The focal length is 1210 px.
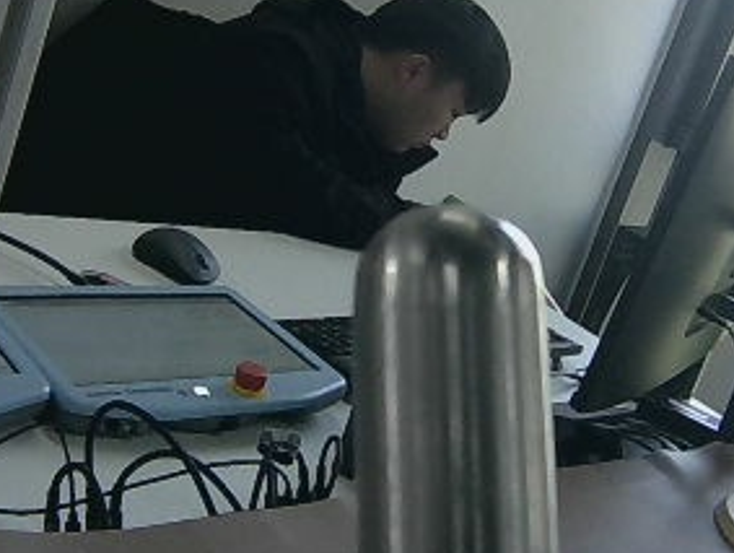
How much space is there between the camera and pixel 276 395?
3.503ft

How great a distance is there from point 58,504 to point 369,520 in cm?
73.5

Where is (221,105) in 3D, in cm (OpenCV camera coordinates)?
(-20.9, -24.7, 172.7)

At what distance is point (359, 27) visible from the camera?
71.66 inches

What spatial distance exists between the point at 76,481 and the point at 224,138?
35.91 inches

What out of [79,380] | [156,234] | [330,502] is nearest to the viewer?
[330,502]

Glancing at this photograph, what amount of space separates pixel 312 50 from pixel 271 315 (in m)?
0.56

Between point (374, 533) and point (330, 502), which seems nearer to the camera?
point (374, 533)

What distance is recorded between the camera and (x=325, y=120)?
174.7cm

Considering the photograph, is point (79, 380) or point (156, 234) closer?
point (79, 380)

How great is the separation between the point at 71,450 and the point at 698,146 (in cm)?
52.9

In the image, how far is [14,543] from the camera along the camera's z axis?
62.6 cm

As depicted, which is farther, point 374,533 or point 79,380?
point 79,380

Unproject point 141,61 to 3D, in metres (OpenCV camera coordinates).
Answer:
(-0.347, -0.331, 1.837)

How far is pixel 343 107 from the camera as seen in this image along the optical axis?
5.791 ft

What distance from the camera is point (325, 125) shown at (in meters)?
1.75

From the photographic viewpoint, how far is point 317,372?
114.4 cm

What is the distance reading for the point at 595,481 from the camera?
963 mm

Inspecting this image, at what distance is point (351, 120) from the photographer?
1779mm

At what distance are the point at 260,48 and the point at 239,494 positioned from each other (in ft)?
3.07

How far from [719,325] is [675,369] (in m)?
0.10

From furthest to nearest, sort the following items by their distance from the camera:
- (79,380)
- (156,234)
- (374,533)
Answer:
(156,234)
(79,380)
(374,533)

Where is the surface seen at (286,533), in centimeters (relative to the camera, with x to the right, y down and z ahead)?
(-4.8, 15.2, 73.4)
